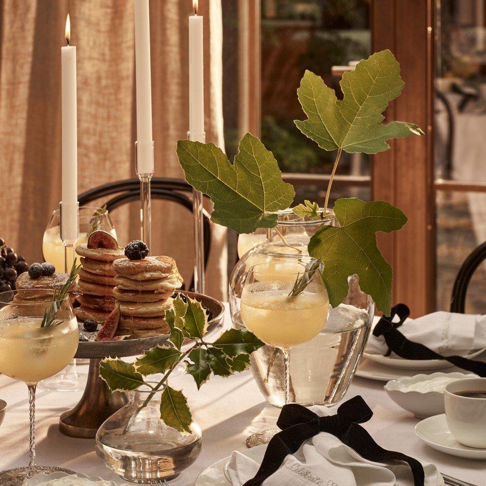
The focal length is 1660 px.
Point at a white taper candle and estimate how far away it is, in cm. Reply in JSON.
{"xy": [68, 141], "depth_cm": 190.6}
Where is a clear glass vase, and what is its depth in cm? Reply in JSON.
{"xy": [317, 354], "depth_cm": 196.3}
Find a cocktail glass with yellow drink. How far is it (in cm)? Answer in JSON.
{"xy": [28, 358], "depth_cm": 176.9}
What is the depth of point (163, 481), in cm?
179.5
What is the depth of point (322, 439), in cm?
175.7
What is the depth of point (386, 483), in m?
1.71
